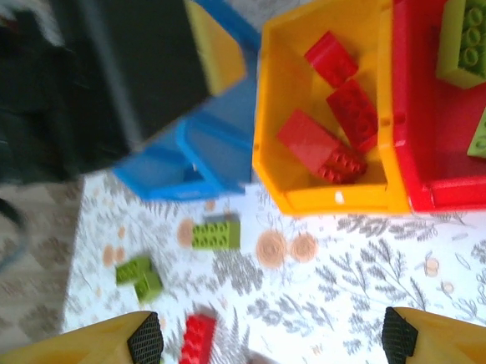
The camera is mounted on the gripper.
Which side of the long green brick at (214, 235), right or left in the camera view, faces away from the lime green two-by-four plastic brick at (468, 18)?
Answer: Left
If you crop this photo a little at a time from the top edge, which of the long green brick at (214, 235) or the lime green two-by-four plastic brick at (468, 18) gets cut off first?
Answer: The lime green two-by-four plastic brick
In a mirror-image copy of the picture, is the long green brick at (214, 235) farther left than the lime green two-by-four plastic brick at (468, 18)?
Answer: No
